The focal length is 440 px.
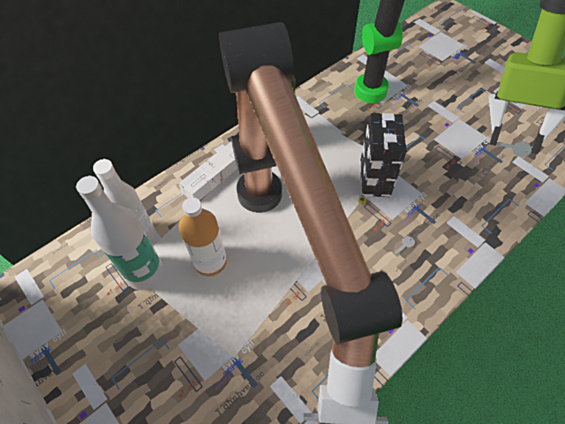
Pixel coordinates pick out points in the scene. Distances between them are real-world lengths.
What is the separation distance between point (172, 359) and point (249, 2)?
3.429ft

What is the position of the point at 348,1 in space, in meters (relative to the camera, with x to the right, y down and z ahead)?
(0.247, -0.789, 1.633)

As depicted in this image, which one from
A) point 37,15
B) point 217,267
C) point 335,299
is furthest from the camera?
point 37,15

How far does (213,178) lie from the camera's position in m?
0.962

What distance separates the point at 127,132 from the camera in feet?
4.321

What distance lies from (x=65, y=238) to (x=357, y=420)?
2.262ft

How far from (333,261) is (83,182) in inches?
14.74

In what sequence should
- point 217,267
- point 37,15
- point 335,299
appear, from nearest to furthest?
point 335,299, point 217,267, point 37,15

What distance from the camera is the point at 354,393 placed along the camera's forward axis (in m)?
0.566

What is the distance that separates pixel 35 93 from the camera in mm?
1047

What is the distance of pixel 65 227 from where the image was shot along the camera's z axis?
1398 millimetres

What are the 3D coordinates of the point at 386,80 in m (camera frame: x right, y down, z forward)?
(0.268, -0.339, 1.124)

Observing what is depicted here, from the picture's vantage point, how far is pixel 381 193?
96.1cm

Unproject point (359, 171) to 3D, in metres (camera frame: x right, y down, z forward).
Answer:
(0.179, -0.093, 1.010)

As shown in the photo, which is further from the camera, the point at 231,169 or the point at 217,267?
the point at 231,169

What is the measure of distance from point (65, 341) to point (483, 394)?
1186 millimetres

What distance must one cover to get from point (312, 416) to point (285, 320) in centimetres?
23.2

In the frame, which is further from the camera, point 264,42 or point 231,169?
point 231,169

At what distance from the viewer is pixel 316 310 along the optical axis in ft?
2.735

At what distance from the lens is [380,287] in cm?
54.2

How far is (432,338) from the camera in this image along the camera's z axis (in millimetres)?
1423

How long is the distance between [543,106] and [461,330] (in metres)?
1.021

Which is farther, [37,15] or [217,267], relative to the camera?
[37,15]
